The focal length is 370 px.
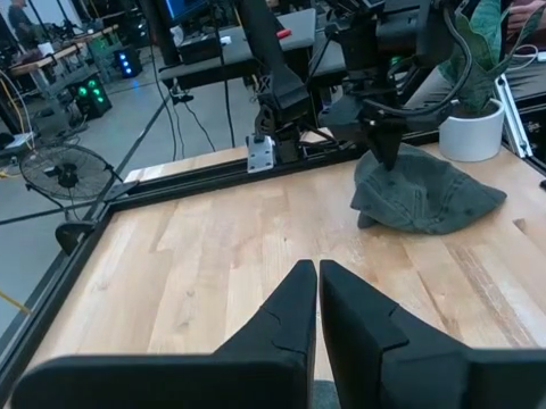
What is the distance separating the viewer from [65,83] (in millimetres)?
4928

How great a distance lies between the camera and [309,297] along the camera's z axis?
79 mm

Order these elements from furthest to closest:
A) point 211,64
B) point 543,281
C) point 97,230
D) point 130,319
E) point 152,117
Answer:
point 152,117 > point 211,64 > point 97,230 > point 130,319 > point 543,281

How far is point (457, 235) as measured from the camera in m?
0.469

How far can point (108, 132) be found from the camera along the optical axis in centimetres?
441.1

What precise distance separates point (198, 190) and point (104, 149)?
3.654m

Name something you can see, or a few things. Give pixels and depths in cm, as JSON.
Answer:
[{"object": "small peak", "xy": [428, 198], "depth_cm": 50.0}]

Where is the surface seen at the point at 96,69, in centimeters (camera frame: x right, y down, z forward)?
(-266.2, -202.9, 555.6)

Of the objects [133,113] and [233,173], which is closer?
[233,173]

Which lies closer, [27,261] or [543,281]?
[543,281]

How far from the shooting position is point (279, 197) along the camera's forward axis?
645 millimetres

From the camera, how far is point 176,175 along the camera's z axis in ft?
2.584

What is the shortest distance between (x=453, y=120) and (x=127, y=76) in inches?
246.56

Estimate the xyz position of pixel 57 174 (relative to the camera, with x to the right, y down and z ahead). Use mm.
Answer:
(-1464, -205, 2503)

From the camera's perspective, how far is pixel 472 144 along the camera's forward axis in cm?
58.8

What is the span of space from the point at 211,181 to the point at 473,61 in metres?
0.480

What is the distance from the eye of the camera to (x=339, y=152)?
69.6 cm

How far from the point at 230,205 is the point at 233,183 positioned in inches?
2.77
